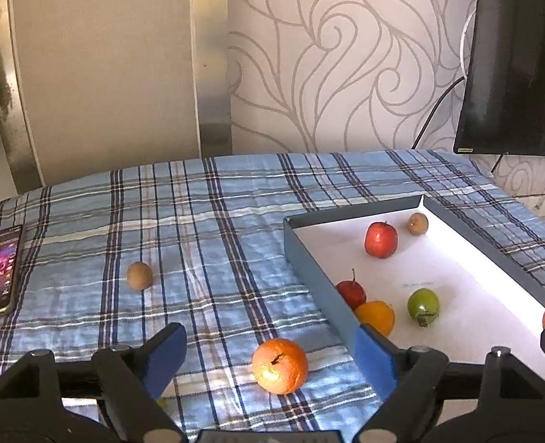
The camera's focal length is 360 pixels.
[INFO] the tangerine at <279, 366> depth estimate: 22cm
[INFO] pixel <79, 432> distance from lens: 5cm
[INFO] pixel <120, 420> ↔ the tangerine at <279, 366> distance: 17cm
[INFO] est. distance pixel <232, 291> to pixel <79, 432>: 26cm
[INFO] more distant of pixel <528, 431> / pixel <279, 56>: Pixel <279, 56>
